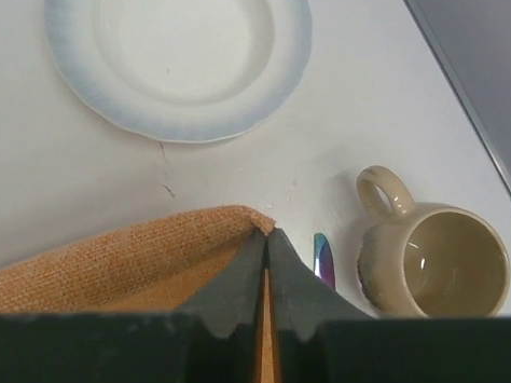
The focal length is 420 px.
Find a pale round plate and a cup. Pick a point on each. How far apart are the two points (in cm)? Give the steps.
Pale round plate: pixel (178, 24), depth ≈ 35.8 cm
Cup: pixel (432, 259), depth ≈ 35.0 cm
Offset across the image ≈ 29.3 cm
Depth offset = 35.8 - 35.0 = 0.8 cm
Total distance = √(offset across the image² + depth offset²) = √(29.3² + 0.8²) = 29.3 cm
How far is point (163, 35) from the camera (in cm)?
35.5
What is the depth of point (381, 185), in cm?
30.8
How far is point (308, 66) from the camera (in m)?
0.385
